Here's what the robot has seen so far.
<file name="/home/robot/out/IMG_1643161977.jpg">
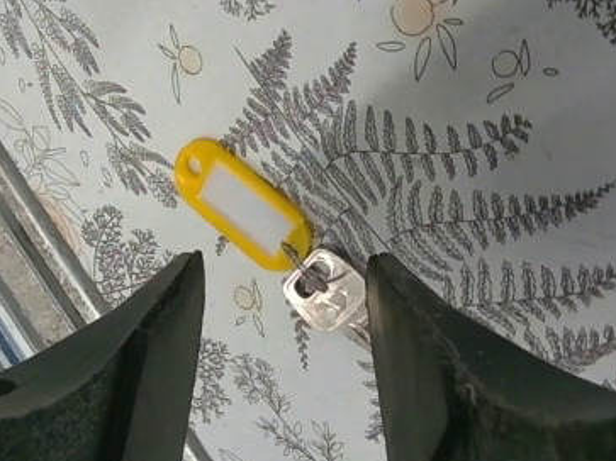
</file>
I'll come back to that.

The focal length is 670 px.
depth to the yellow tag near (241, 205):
7.5 inches.
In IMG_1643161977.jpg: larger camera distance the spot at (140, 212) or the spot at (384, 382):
The spot at (140, 212).
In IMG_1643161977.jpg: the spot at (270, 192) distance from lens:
7.3 inches.
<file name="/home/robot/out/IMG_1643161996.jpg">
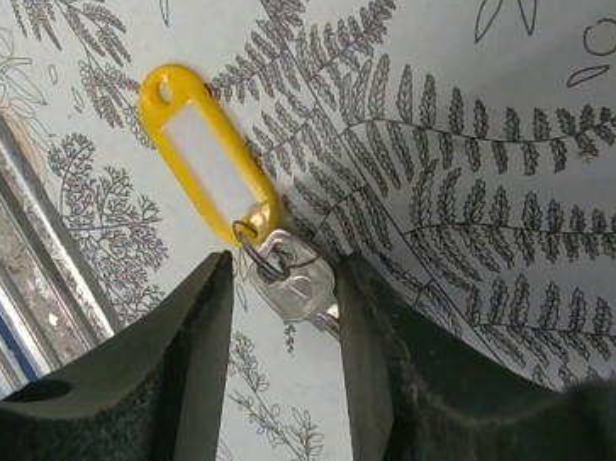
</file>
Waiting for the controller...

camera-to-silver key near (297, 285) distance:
6.4 inches.
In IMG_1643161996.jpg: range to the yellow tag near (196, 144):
6.3 inches.
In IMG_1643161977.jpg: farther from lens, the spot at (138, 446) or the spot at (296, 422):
The spot at (296, 422).
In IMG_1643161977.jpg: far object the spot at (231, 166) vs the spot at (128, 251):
The spot at (128, 251).
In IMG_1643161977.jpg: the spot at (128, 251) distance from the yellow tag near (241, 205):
2.1 inches.
